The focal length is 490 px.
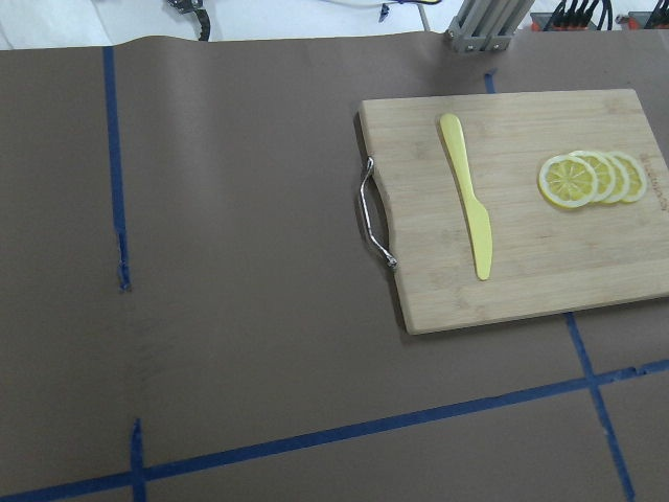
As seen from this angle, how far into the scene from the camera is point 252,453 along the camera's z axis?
38.6 cm

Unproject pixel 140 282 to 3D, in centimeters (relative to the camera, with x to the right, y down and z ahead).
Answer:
(-16.6, 2.5, 41.5)

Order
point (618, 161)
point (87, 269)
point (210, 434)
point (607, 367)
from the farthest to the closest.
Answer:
point (618, 161)
point (607, 367)
point (87, 269)
point (210, 434)

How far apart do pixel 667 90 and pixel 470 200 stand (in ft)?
1.08

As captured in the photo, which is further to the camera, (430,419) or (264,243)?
(264,243)

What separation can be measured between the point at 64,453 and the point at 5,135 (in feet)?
0.93

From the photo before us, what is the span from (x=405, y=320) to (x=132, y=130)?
311 mm

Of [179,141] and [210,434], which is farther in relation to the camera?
[179,141]

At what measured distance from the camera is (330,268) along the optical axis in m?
0.45

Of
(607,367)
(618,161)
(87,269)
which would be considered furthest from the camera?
(618,161)

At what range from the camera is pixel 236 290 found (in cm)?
42.6

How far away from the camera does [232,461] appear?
15.03 inches

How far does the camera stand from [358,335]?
1.412 feet

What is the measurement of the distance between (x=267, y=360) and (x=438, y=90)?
0.34 metres

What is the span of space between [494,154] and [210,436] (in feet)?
1.24

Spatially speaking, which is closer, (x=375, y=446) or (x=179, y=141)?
(x=375, y=446)

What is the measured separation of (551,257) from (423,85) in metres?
0.23

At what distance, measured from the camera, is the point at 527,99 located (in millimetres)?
530

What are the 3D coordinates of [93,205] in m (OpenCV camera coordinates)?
(-0.214, -0.043, 0.431)

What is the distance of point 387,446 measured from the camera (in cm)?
40.4

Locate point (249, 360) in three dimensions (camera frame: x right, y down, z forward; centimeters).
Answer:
(-7.2, 8.9, 40.9)

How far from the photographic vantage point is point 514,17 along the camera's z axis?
1.704 ft

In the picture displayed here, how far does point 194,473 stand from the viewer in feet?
1.23
